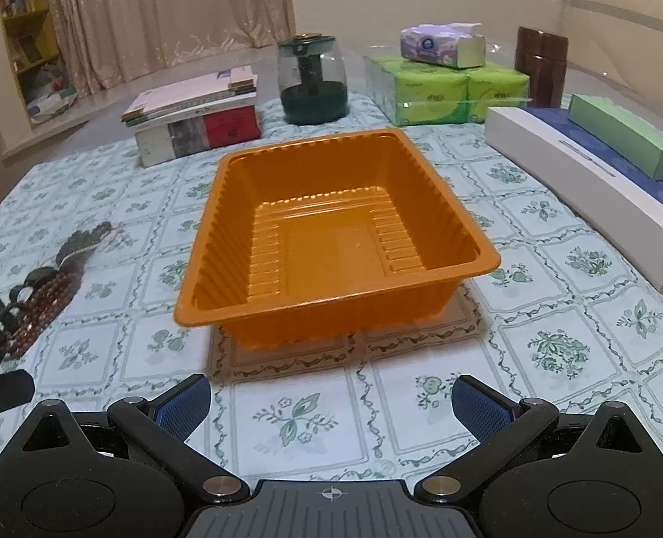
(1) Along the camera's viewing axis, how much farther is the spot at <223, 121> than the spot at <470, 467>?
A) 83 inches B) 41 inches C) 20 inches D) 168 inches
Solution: C) 20 inches
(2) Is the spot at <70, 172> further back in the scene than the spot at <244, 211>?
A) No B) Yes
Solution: B) Yes
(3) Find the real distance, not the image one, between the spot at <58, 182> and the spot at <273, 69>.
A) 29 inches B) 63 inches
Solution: A) 29 inches
